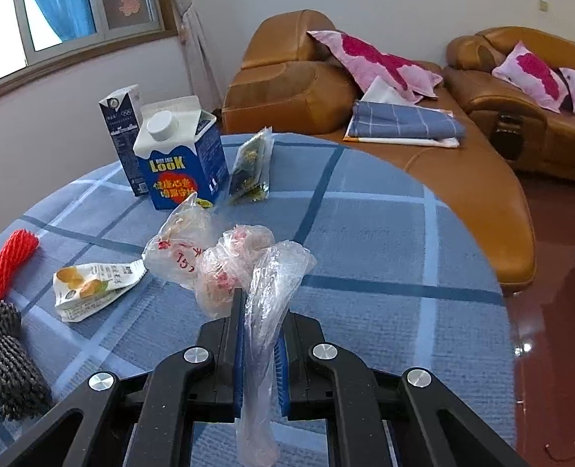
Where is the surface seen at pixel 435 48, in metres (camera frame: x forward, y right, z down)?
(1.838, 1.170, -1.370)

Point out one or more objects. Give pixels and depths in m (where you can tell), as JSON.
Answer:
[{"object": "white-and-orange snack wrapper", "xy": [94, 288], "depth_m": 0.205}, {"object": "clear plastic bag", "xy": [258, 275]}, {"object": "black foam net", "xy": [9, 370]}, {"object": "cloth", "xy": [383, 250], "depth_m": 0.223}, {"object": "shiny wrapper", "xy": [253, 168], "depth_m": 0.326}, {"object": "blue LOOK milk carton", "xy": [183, 161], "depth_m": 0.284}]

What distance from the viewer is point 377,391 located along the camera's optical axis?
68 mm

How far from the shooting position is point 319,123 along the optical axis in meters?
1.023

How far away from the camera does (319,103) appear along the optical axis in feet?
3.288

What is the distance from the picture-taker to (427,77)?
4.688 ft

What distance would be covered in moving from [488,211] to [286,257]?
0.695 meters

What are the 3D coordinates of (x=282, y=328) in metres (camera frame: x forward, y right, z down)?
(0.093, -0.001, 0.029)

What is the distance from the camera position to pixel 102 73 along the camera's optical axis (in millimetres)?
1390

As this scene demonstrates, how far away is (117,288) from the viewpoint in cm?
21.6

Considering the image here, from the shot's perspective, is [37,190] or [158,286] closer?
[158,286]

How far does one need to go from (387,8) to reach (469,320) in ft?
7.959

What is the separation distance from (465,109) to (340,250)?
1532mm

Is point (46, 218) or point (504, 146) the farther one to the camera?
point (504, 146)

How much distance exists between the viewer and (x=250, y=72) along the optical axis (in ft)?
3.571

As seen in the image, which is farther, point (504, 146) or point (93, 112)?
point (93, 112)

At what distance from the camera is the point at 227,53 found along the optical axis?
2213 millimetres
